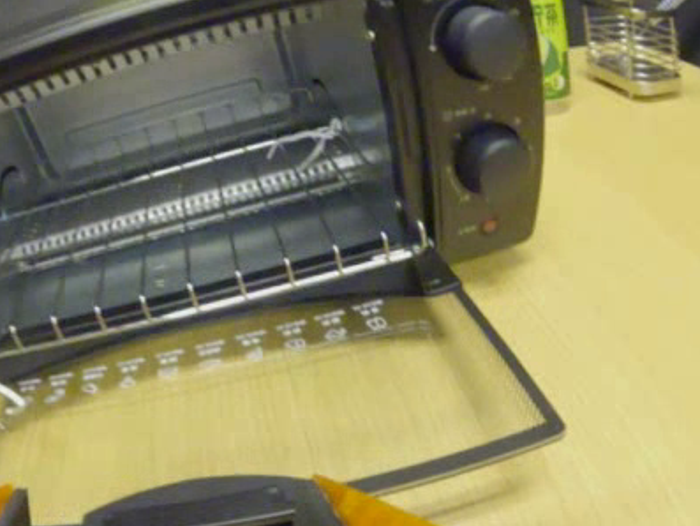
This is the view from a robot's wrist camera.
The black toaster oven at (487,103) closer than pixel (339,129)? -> yes
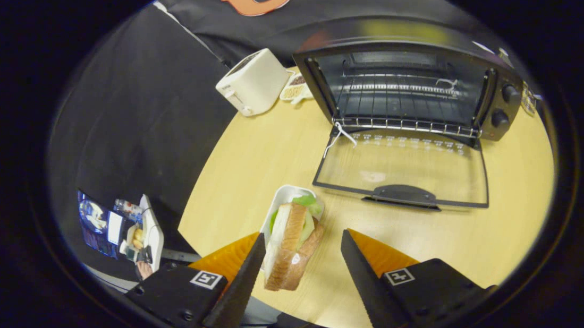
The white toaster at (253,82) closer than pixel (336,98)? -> no
